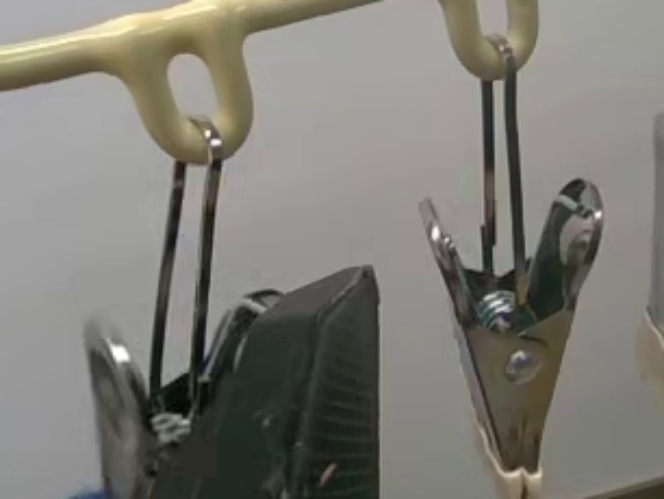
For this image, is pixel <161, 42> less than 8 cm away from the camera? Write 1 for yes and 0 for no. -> 0
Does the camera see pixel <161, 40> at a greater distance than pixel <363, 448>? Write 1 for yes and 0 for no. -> 1
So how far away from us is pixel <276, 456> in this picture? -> approx. 7.0 cm
